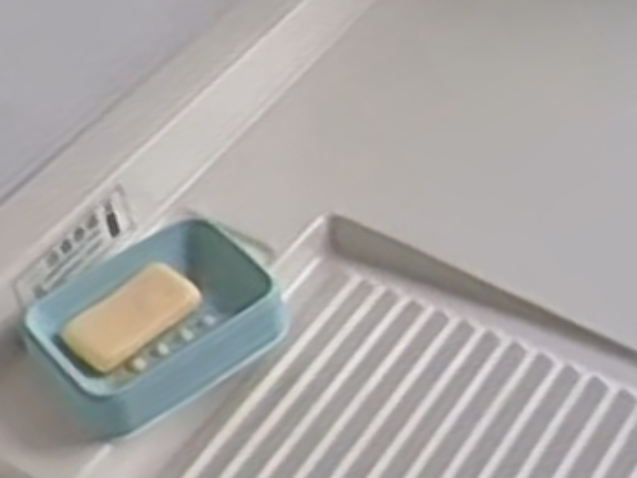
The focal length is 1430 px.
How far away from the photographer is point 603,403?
775mm

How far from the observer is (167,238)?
807 mm

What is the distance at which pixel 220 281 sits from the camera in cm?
79.3

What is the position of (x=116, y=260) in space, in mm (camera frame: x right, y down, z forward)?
(-111, 12, 807)

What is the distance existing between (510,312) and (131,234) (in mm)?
220

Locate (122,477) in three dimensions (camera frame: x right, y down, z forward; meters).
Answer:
(-0.100, 0.123, 0.751)

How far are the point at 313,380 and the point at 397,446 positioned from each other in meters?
0.062

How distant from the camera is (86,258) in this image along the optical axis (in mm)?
817

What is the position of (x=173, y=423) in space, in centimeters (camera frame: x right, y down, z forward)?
(-7.6, 9.7, 76.6)

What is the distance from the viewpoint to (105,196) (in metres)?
0.834

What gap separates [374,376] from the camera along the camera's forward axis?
2.679 ft

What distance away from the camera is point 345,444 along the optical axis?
31.37 inches

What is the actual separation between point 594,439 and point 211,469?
0.209m

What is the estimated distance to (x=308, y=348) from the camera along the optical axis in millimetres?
833

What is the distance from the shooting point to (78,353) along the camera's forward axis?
30.42 inches

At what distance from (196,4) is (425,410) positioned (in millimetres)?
739

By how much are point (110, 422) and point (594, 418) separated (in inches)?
10.18

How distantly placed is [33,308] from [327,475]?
0.181 m
